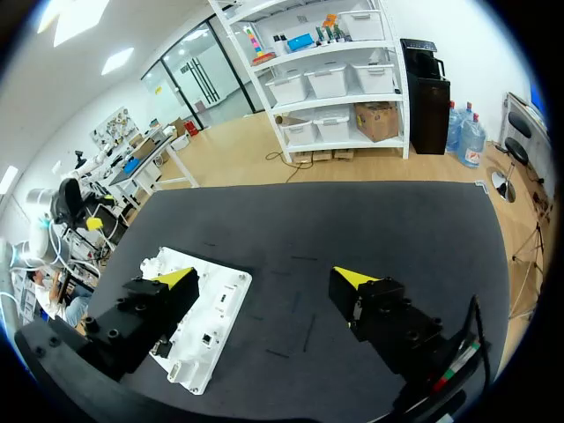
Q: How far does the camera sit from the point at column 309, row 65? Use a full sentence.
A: From where the picture was taken, the point at column 309, row 65 is about 1.30 m away.
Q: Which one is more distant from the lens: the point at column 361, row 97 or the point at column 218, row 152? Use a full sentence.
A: Of the point at column 361, row 97 and the point at column 218, row 152, the more remote from the camera is the point at column 218, row 152.
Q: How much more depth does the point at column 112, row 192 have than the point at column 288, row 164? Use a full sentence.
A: With the point at column 288, row 164 set to zero depth, the point at column 112, row 192 sits at 0.76 m.
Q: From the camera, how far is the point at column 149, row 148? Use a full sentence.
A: The point at column 149, row 148 has a depth from the camera of 1.60 m.
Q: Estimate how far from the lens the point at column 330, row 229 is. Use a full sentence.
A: The point at column 330, row 229 appears at a camera distance of 0.31 m.
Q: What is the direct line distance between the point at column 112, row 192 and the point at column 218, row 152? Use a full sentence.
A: The 3D distance between the point at column 112, row 192 and the point at column 218, row 152 comes to 2.19 m.
